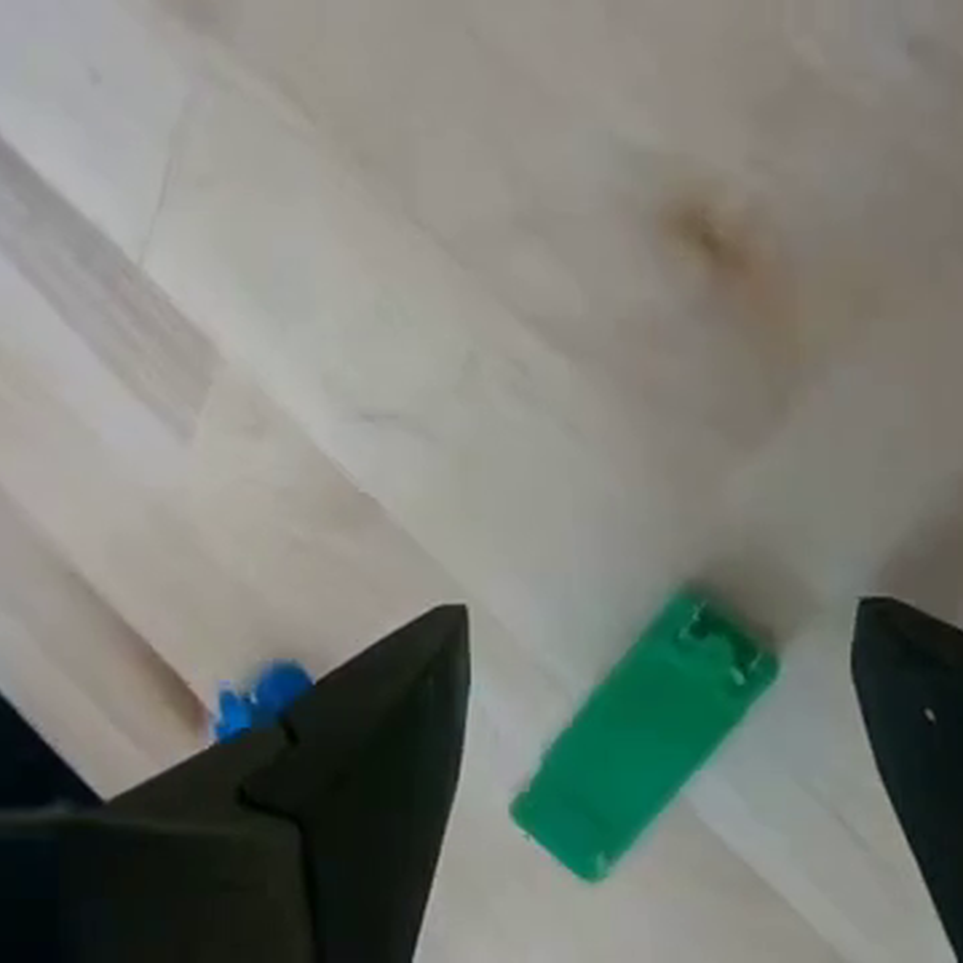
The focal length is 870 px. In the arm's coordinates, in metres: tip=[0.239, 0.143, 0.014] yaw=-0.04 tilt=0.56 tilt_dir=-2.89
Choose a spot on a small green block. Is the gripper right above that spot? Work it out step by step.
Small green block: pixel (646, 736)
Going straight down, the gripper lands at: (693, 592)
Gap right in the picture ≈ 0.000 m
Gap up in the picture ≈ -0.017 m
Picture right, in the arm's axes = (cos(yaw), sin(yaw)) = (cos(-0.04), sin(-0.04)) = (0.999, -0.040)
Picture up, in the arm's axes = (-sin(yaw), cos(yaw)) = (0.040, 0.999)
Move = gap right * picture right + gap up * picture up = 0.000 * (0.999, -0.040) + (-0.017) * (0.040, 0.999) = (-0.001, -0.017) m
Target = tip + move = (0.239, 0.143) + (-0.001, -0.017) = (0.238, 0.126) m
Distance to move = sqrt((-0.001)^2 + (-0.017)^2) = 0.017 m
Lined up (within 0.02 m)? 0.017 < 0.02, so yes
